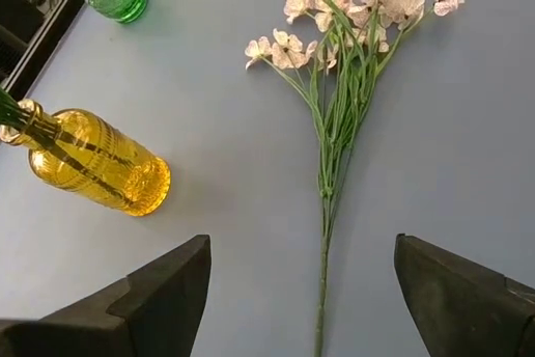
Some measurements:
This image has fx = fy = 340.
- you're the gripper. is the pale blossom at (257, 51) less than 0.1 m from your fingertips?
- no
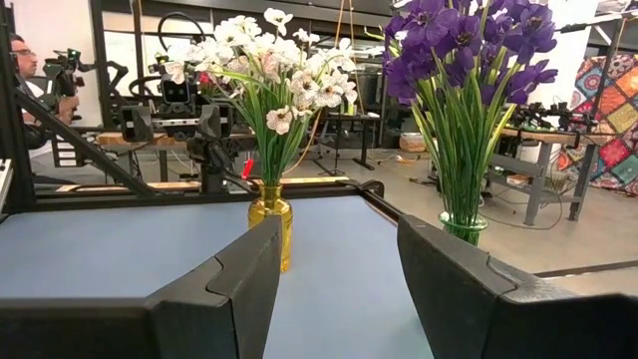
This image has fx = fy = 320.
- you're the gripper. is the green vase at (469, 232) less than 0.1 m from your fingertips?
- no
